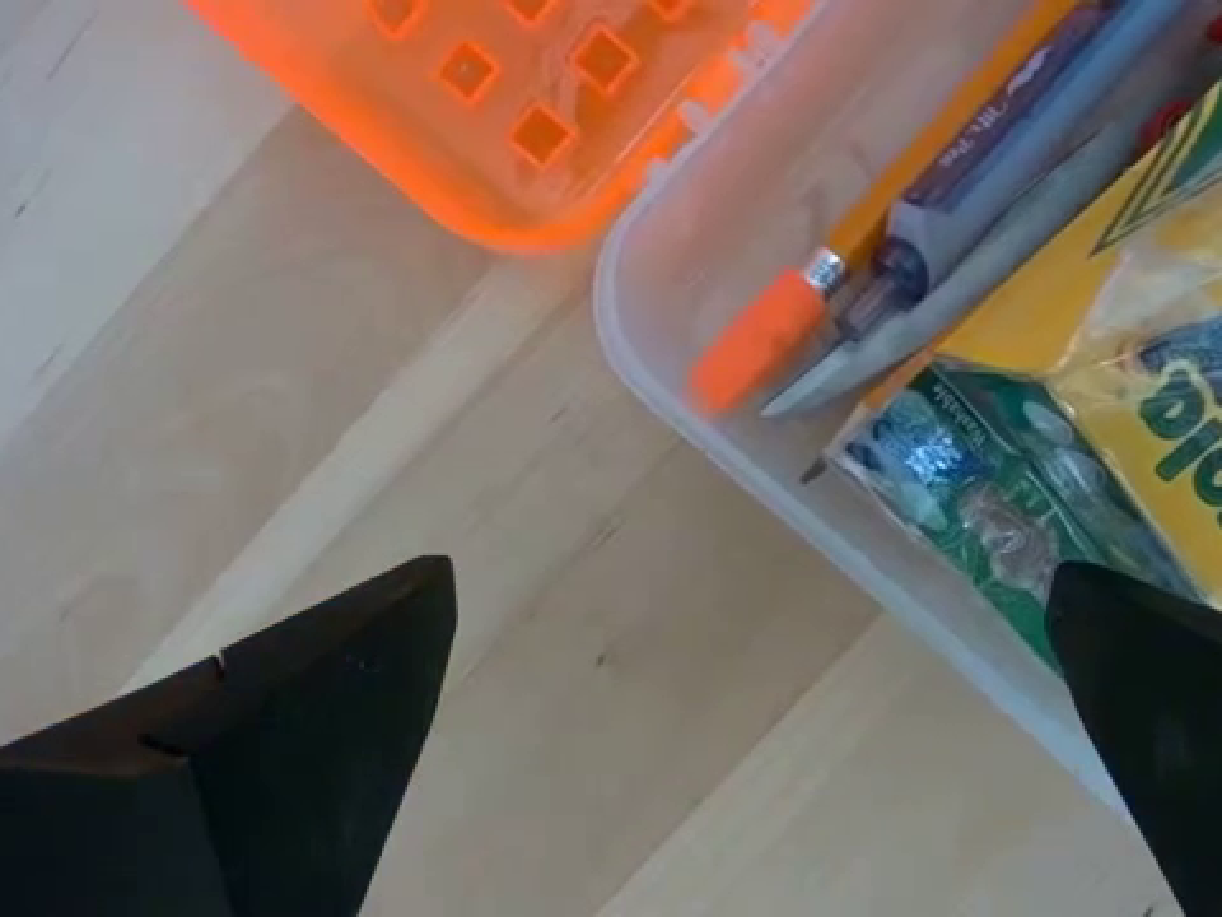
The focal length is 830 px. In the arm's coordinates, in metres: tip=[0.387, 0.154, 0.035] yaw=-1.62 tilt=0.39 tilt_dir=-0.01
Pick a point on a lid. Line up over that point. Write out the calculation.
Lid: pixel (505, 100)
Where the gripper would land: (734, 580)
Gap right in the image: about -0.040 m
Gap up in the image: about 0.084 m
Image right, in the arm's axes = (cos(yaw), sin(yaw)) = (cos(-1.62), sin(-1.62)) = (-0.049, -0.999)
Image up, in the arm's axes = (-sin(yaw), cos(yaw)) = (0.999, -0.049)
Move = gap right * image right + gap up * image up = -0.040 * (-0.049, -0.999) + 0.084 * (0.999, -0.049) = (0.086, 0.036) m
New position = tip + move = (0.387, 0.154) + (0.086, 0.036) = (0.473, 0.190) m
Length of the move = sqrt(0.086^2 + 0.036^2) = 0.093 m
Lined up already (within 0.02 m)? 0.093 >= 0.02, so no
